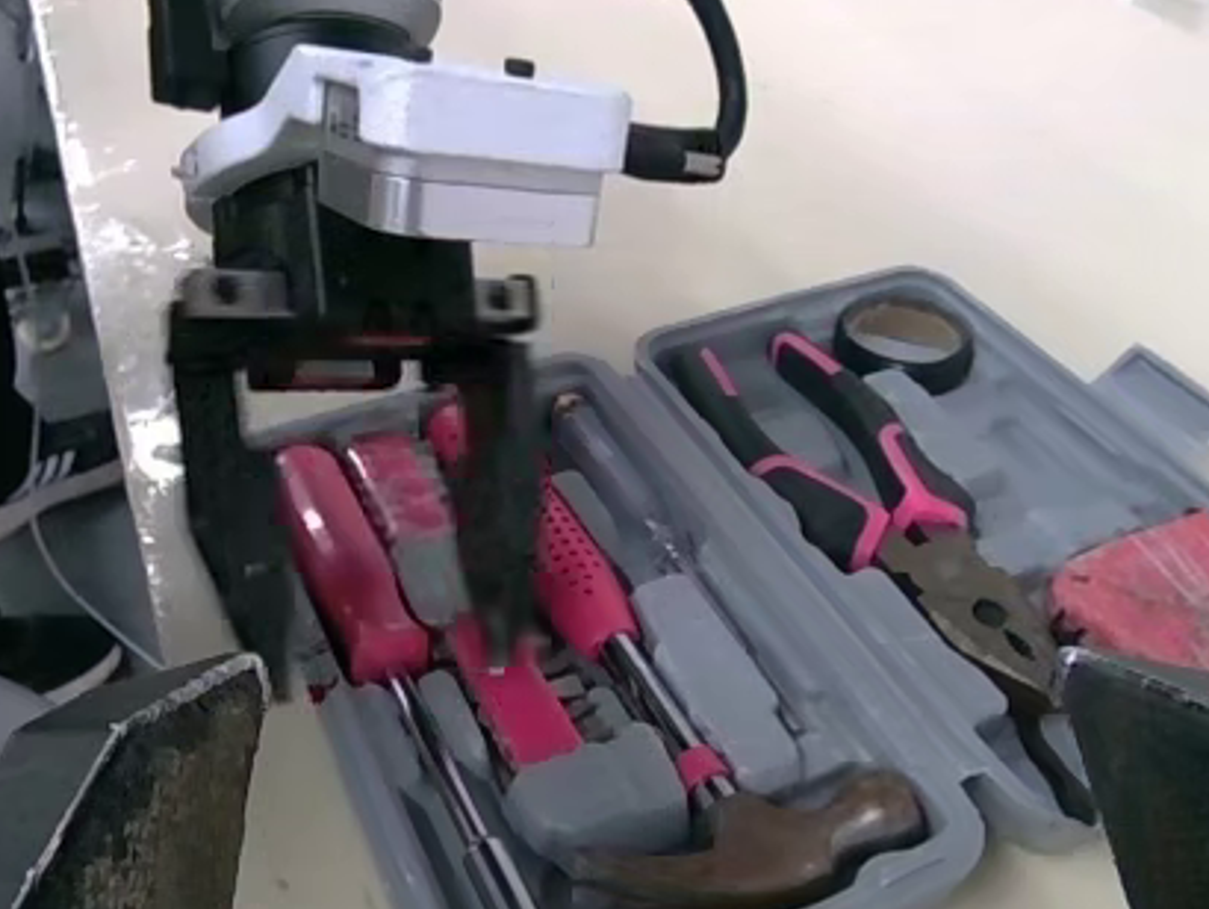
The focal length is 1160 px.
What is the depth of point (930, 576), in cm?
29.5
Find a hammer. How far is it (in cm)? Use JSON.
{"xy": [771, 857], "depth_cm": 23.7}
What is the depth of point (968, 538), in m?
0.306
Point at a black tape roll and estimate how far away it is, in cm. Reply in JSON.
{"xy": [889, 332], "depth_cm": 37.3}
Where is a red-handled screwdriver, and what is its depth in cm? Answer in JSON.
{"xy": [337, 553], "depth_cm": 29.2}
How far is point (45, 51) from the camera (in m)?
0.578
